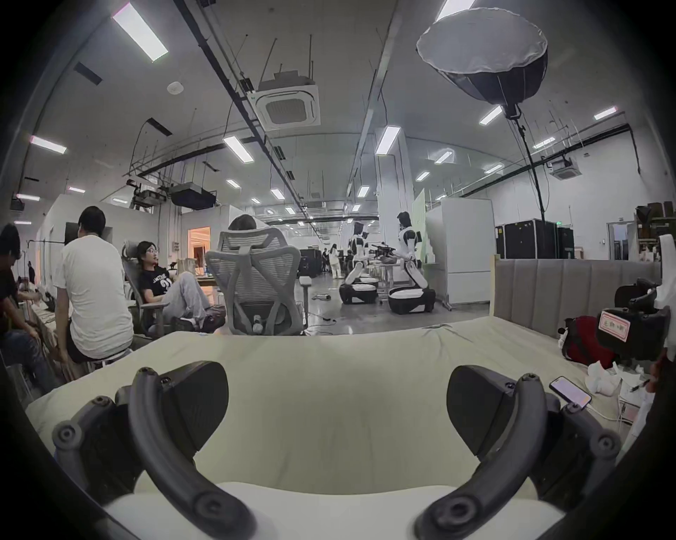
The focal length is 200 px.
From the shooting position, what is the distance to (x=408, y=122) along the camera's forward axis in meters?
4.644

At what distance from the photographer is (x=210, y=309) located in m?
1.369

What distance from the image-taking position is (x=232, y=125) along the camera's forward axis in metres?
3.503

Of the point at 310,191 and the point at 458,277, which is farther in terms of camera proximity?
the point at 310,191

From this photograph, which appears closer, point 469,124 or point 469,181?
point 469,124

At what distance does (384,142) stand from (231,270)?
425.1cm

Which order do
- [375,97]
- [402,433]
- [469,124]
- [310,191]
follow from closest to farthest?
[402,433]
[375,97]
[469,124]
[310,191]

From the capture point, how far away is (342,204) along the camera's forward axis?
25.118 feet

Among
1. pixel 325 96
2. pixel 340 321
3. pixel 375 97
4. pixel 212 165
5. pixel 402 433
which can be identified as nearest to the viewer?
pixel 402 433

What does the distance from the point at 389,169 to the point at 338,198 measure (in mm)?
2933

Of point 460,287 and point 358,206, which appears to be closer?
point 460,287

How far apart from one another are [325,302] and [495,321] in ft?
10.641

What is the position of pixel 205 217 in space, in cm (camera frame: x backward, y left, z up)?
(-586.9, 468.0, 188.5)

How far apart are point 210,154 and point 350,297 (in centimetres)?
638.9

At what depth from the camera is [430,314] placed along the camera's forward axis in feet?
8.737

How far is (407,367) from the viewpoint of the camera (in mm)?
616

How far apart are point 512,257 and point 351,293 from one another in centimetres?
346.6

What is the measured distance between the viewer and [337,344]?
0.869m

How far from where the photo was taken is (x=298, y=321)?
117.3 cm

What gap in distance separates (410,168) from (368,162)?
1.504m

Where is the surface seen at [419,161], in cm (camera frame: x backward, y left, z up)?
(-595.7, -282.1, 381.0)

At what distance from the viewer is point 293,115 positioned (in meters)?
2.526

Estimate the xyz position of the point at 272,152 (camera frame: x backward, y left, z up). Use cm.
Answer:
(-475.3, 184.4, 330.4)
